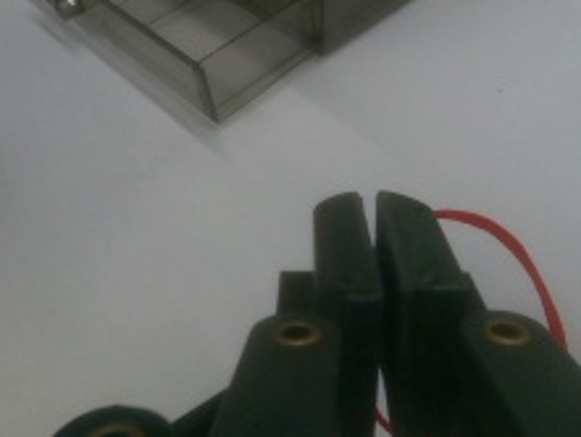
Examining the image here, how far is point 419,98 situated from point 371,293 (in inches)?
7.70

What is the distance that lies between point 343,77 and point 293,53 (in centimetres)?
2.6

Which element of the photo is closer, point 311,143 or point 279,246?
point 279,246

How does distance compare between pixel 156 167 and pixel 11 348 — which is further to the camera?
pixel 156 167

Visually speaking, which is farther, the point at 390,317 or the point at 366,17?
the point at 366,17

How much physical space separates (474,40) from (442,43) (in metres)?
0.016

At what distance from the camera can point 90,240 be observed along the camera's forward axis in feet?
0.725

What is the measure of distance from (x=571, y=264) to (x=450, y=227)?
0.045 m

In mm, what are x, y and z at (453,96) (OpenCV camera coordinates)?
(74, -55, 254)

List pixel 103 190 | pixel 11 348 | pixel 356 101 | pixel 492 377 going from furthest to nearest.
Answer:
pixel 356 101, pixel 103 190, pixel 11 348, pixel 492 377

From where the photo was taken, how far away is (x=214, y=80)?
0.773 ft

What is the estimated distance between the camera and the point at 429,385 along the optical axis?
0.076 metres

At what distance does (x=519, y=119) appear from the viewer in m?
0.244

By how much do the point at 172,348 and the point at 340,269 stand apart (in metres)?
0.128

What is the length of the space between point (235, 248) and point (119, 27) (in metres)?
0.121

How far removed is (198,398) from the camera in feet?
0.606

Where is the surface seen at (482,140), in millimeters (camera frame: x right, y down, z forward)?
(82, -33, 239)

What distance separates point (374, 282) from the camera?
0.078 meters

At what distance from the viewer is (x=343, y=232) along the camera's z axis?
3.58 inches

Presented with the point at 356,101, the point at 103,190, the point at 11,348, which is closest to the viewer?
the point at 11,348

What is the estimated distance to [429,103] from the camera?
0.252 metres

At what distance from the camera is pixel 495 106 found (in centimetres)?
24.9

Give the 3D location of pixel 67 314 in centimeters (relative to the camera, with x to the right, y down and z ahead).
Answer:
(-7.8, 3.3, 20.4)
